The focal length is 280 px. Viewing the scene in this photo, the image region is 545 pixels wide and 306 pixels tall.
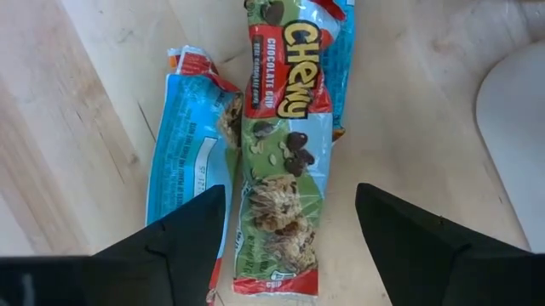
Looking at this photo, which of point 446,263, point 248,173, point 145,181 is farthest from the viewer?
point 145,181

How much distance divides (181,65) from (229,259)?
89 mm

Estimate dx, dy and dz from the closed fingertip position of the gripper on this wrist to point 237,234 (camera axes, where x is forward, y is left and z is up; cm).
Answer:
(0.8, 2.5, -1.7)

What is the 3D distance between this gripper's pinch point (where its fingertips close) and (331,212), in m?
0.025

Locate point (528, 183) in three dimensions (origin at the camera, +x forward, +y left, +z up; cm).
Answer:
(10.8, -10.1, -1.3)

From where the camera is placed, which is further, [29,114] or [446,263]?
[29,114]

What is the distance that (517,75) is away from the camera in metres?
0.101

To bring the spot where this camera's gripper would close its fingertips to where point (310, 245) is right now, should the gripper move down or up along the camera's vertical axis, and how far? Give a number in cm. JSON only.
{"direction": "down", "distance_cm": 2.0}

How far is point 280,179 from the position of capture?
103 mm

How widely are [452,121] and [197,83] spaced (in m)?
0.108

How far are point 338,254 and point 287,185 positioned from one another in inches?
1.91

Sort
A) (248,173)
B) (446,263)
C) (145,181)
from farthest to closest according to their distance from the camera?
(145,181)
(248,173)
(446,263)

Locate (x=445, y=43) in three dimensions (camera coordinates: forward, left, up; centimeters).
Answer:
(11.6, -7.4, 4.5)

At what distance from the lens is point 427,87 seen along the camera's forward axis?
118 mm

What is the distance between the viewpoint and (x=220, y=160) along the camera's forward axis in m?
0.110

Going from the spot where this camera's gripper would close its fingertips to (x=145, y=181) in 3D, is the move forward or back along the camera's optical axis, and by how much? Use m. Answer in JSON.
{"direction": "forward", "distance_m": 0.021}

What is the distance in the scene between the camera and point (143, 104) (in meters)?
0.127

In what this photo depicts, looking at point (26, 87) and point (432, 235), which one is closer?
point (432, 235)

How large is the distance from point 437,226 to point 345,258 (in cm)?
6.5

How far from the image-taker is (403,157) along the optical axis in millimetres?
121

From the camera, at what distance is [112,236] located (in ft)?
0.440

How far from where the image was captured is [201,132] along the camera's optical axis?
0.346 ft

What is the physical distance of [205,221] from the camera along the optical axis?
80 millimetres

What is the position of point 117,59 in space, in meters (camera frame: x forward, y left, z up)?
(0.127, 0.070, 0.042)

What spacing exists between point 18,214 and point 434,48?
0.689ft

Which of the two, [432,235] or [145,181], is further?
[145,181]

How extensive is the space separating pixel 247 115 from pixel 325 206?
5.7 cm
